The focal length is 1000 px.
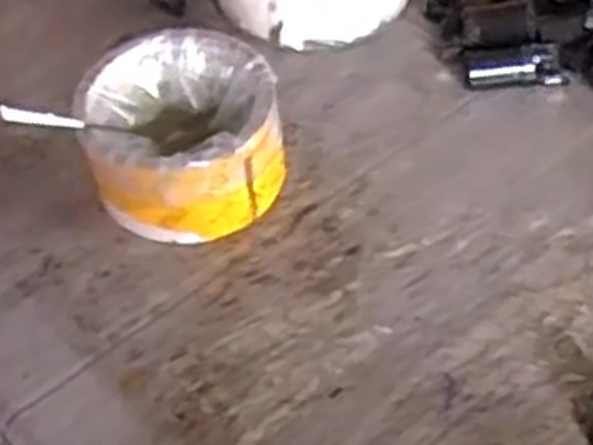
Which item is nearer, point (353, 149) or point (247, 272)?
point (247, 272)

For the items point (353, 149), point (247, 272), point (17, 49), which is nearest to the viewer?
point (247, 272)

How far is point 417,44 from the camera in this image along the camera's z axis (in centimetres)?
53.1

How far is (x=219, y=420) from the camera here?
40.0 cm

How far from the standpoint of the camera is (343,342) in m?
0.417

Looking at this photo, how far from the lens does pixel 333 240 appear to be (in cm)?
45.2

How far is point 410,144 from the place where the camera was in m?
0.486

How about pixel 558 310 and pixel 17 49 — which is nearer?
pixel 558 310

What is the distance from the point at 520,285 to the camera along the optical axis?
1.403ft

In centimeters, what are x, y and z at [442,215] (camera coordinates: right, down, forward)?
(6.7, -0.3, 45.6)

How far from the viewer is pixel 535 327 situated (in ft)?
1.359

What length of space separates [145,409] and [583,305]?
0.614 feet

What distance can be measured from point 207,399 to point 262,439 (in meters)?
0.030

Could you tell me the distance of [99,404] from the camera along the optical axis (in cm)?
40.9

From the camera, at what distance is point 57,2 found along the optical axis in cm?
56.8

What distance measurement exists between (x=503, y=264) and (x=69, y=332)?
187 millimetres

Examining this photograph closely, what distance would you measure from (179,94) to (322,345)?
140 mm

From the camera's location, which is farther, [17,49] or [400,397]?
[17,49]

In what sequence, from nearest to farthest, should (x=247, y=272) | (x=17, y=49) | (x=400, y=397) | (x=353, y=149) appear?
(x=400, y=397)
(x=247, y=272)
(x=353, y=149)
(x=17, y=49)

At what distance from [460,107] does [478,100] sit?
0.034 feet

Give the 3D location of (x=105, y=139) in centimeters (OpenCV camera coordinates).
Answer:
(-8.0, -3.5, 44.1)

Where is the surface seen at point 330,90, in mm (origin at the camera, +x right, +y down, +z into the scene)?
(18, -66, 514)

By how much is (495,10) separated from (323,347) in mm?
196
